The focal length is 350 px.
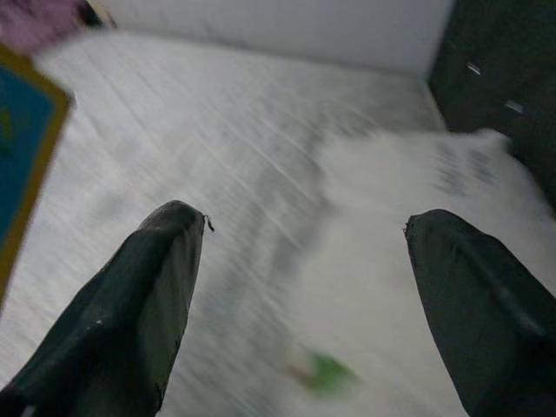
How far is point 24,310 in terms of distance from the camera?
42.9 cm

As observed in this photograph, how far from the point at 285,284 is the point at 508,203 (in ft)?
0.984

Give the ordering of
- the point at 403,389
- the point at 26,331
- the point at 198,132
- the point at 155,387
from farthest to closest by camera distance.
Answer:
the point at 198,132
the point at 26,331
the point at 403,389
the point at 155,387

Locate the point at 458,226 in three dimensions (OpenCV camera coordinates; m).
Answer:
(0.043, 0.005, 0.084)

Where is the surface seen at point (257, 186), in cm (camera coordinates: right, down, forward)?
(-4.0, -3.7, 67.9)

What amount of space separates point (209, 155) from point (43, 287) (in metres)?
0.390

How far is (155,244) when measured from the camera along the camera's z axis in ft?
0.235

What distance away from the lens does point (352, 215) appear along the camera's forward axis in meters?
0.451

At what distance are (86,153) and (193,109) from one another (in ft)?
0.959

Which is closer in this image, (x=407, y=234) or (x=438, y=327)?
(x=438, y=327)

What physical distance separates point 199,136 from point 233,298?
44.2cm

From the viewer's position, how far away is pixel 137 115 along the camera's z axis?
84.7 cm

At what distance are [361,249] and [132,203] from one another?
0.402 metres

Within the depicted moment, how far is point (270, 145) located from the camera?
0.802 metres

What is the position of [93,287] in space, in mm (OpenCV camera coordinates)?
(-33, 14, 62)

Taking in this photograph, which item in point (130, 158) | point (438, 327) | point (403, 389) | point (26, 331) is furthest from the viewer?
point (130, 158)

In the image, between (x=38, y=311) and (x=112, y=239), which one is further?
(x=112, y=239)

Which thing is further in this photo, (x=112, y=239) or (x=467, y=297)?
(x=112, y=239)

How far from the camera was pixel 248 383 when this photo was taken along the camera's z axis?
1.296ft

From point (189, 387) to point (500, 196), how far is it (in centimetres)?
42.2

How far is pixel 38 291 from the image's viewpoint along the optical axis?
0.451 m

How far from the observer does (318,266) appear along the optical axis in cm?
41.6

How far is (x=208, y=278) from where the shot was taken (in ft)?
1.630
